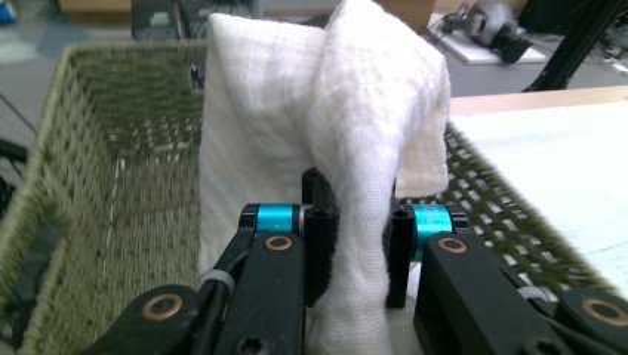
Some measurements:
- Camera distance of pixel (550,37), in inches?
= 100.7
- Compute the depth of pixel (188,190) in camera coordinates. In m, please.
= 0.306
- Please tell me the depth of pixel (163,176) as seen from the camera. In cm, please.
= 31.4
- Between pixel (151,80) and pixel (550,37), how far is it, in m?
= 3.227
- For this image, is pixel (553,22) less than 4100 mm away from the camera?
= Yes
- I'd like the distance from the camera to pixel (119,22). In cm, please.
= 201.7
